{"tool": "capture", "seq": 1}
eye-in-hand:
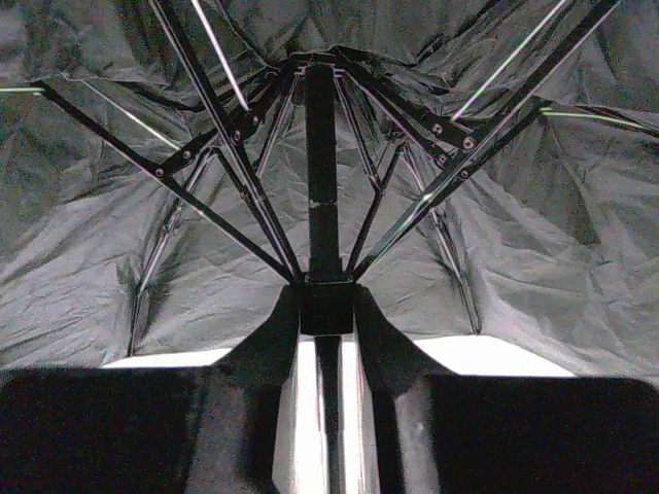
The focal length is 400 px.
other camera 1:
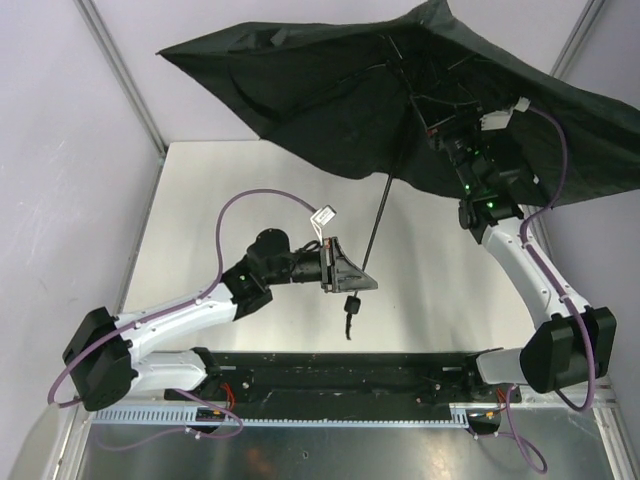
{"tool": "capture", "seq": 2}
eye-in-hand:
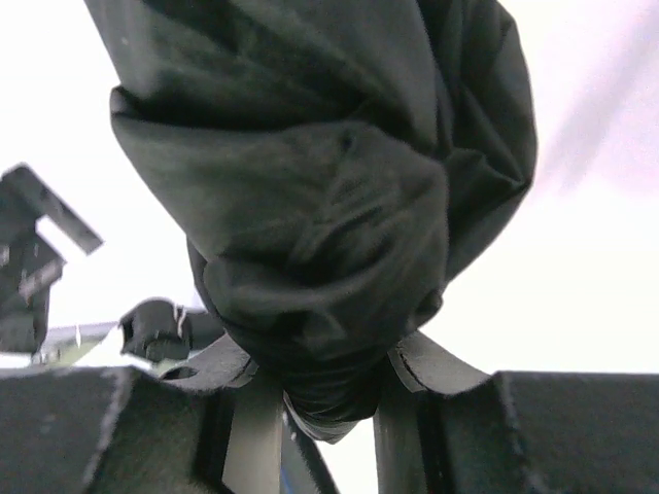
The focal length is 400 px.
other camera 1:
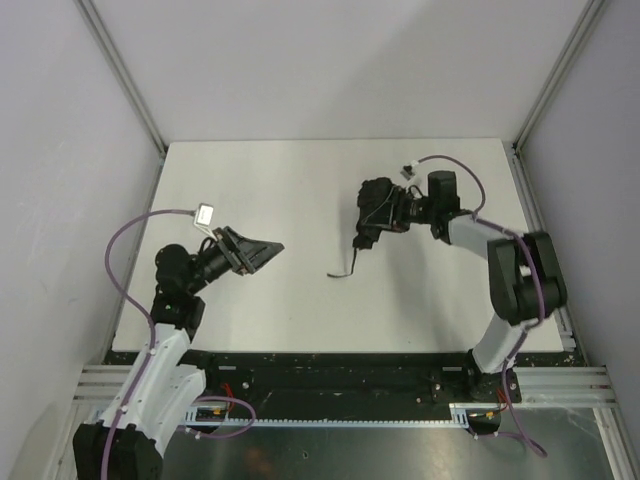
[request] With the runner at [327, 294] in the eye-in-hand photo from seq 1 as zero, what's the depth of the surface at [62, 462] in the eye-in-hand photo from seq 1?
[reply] about -0.104 metres
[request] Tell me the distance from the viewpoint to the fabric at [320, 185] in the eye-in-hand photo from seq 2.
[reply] about 0.069 metres
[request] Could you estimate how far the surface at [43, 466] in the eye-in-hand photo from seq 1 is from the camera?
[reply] about 0.030 metres
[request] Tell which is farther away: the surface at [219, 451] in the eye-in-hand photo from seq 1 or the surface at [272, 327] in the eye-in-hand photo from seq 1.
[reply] the surface at [272, 327] in the eye-in-hand photo from seq 1
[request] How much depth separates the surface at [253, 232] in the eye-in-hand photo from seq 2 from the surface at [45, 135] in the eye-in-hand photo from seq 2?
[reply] about 0.588 metres
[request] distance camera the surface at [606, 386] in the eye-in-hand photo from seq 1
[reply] about 0.033 metres
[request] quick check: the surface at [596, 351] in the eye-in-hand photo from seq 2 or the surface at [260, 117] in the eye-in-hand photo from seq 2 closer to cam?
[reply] the surface at [260, 117] in the eye-in-hand photo from seq 2
